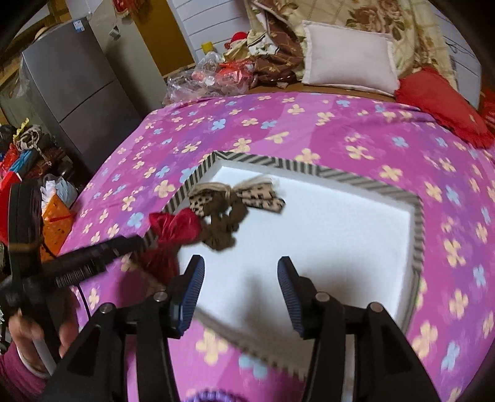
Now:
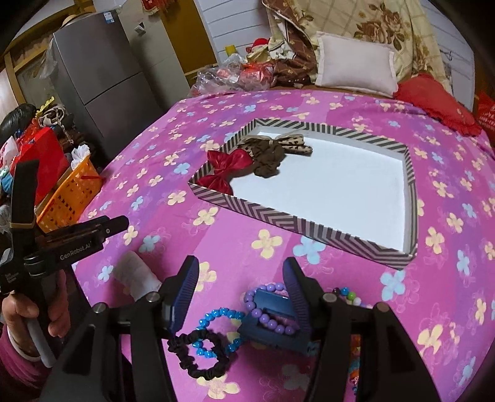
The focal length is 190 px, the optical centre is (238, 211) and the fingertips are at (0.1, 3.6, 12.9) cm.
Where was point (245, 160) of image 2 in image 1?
[193, 227]
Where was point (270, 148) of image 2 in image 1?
[226, 204]
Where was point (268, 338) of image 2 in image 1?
out of view
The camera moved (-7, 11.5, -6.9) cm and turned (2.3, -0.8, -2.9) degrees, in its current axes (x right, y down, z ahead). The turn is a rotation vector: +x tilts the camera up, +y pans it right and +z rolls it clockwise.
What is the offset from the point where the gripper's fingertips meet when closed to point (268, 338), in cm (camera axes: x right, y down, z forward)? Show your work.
In image 1: out of view, so can't triangulate
Depth ≈ 13.3 cm
Right of the camera ≈ 2.5 cm
Down from the camera ≈ 10.8 cm
Offset = (right, down, depth) - fingertips = (2.5, 10.8, 13.3) - (0.1, 3.6, 12.9) = (2.4, 7.2, 0.4) cm
Between the fingers? no
